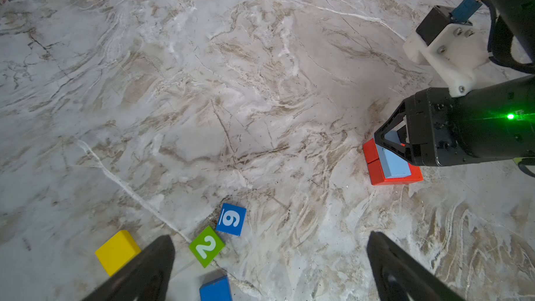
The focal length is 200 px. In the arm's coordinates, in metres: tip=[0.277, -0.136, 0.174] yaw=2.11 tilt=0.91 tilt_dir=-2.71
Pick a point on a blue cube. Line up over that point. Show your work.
Blue cube: at (231, 219)
Going straight down, the gripper lands at: (252, 240)
Error right in the picture ~ -0.027 m
Error up in the picture ~ 0.022 m
Picture right, in the arm's axes = (cos(yaw), sin(yaw)) = (cos(2.11), sin(2.11)) = (-0.513, 0.858)
Picture up, in the arm's axes = (-sin(yaw), cos(yaw)) = (-0.858, -0.513)
Move = error right * picture right + error up * picture up = -0.027 * (-0.513, 0.858) + 0.022 * (-0.858, -0.513) = (-0.005, -0.034) m
New position = tip + move = (0.277, -0.136) + (-0.005, -0.034) = (0.272, -0.170) m
Distance to move = sqrt((-0.005)**2 + (-0.034)**2) = 0.034 m
Lined up already (within 0.02 m)? 0.034 >= 0.02, so no
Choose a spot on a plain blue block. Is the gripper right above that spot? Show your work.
Plain blue block: at (215, 290)
Going straight down, the gripper lands at: (252, 240)
Error right in the picture ~ -0.038 m
Error up in the picture ~ -0.045 m
Picture right, in the arm's axes = (cos(yaw), sin(yaw)) = (cos(2.11), sin(2.11)) = (-0.513, 0.858)
Picture up, in the arm's axes = (-sin(yaw), cos(yaw)) = (-0.858, -0.513)
Move = error right * picture right + error up * picture up = -0.038 * (-0.513, 0.858) + (-0.045) * (-0.858, -0.513) = (0.058, -0.010) m
New position = tip + move = (0.277, -0.136) + (0.058, -0.010) = (0.335, -0.146) m
Distance to move = sqrt(0.058**2 + (-0.010)**2) = 0.059 m
Lined up (within 0.02 m)? 0.059 >= 0.02, so no
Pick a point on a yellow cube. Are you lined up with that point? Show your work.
Yellow cube: at (120, 249)
Going straight down, the gripper lands at: (252, 240)
Error right in the picture ~ -0.144 m
Error up in the picture ~ -0.005 m
Picture right, in the arm's axes = (cos(yaw), sin(yaw)) = (cos(2.11), sin(2.11)) = (-0.513, 0.858)
Picture up, in the arm's axes = (-sin(yaw), cos(yaw)) = (-0.858, -0.513)
Move = error right * picture right + error up * picture up = -0.144 * (-0.513, 0.858) + (-0.005) * (-0.858, -0.513) = (0.078, -0.121) m
New position = tip + move = (0.277, -0.136) + (0.078, -0.121) = (0.355, -0.257) m
Distance to move = sqrt(0.078**2 + (-0.121)**2) = 0.144 m
Lined up (within 0.02 m)? 0.144 >= 0.02, so no
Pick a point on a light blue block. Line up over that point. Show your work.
Light blue block: at (393, 164)
Going straight down, the gripper lands at: (252, 240)
Error right in the picture ~ 0.180 m
Error up in the picture ~ 0.081 m
Picture right, in the arm's axes = (cos(yaw), sin(yaw)) = (cos(2.11), sin(2.11)) = (-0.513, 0.858)
Picture up, in the arm's axes = (-sin(yaw), cos(yaw)) = (-0.858, -0.513)
Move = error right * picture right + error up * picture up = 0.180 * (-0.513, 0.858) + 0.081 * (-0.858, -0.513) = (-0.162, 0.113) m
New position = tip + move = (0.277, -0.136) + (-0.162, 0.113) = (0.115, -0.023) m
Distance to move = sqrt((-0.162)**2 + 0.113**2) = 0.198 m
Lined up already (within 0.02 m)? 0.198 >= 0.02, so no
